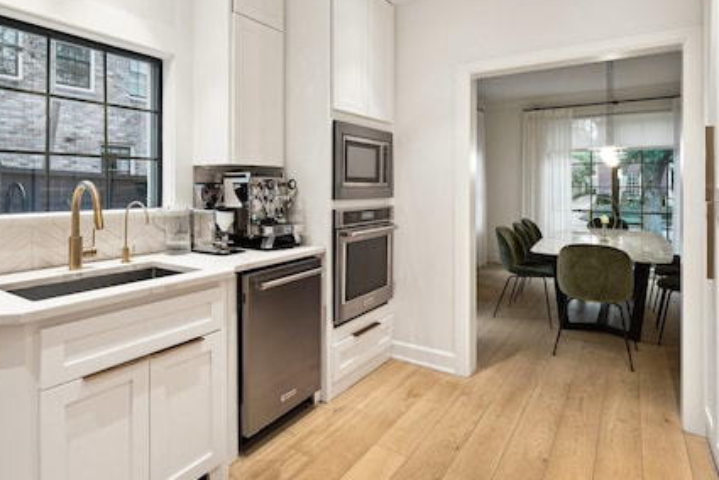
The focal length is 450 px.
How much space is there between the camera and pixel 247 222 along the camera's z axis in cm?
254

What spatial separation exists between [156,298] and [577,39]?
2.76m

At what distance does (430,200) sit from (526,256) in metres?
2.35

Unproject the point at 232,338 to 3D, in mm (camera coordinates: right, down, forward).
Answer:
(-591, 443, 2067)

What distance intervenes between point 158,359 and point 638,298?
12.4 feet

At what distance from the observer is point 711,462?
243cm

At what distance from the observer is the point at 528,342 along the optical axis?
4.05m

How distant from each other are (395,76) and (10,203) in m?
2.60

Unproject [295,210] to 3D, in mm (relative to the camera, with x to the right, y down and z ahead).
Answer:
(-415, -196, 2785)

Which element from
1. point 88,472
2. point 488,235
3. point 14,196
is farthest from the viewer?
point 488,235

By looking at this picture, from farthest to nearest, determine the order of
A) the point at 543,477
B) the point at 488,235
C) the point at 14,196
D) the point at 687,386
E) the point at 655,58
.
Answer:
1. the point at 488,235
2. the point at 655,58
3. the point at 687,386
4. the point at 543,477
5. the point at 14,196

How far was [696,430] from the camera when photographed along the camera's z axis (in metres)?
2.68

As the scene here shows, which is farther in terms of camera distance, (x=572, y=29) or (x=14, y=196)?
(x=572, y=29)

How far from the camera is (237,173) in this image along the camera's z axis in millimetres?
2662

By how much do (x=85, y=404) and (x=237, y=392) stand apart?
779mm

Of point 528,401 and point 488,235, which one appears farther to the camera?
point 488,235

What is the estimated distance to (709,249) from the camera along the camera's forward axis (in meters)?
2.23

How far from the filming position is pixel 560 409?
2.88 metres

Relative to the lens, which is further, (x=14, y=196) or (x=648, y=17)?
(x=648, y=17)

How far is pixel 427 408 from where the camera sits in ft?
9.30

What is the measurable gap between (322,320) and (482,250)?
19.2ft

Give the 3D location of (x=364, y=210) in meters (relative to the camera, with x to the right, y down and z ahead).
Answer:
(0.02, -0.22, 3.07)

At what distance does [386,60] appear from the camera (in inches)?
126
